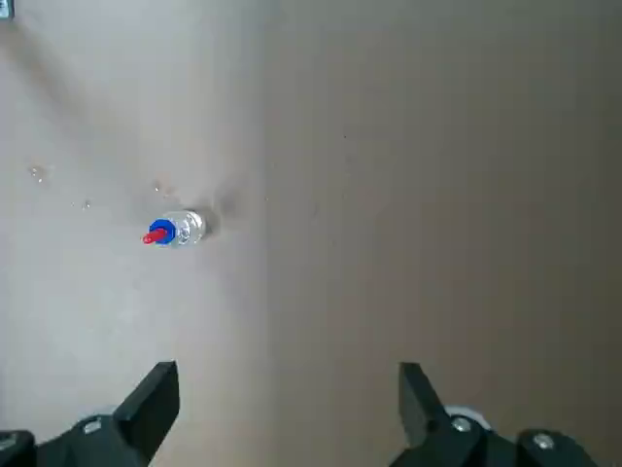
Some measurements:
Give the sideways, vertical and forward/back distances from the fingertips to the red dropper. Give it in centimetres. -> left by 20.0 cm, up by 1.5 cm, forward by 35.6 cm
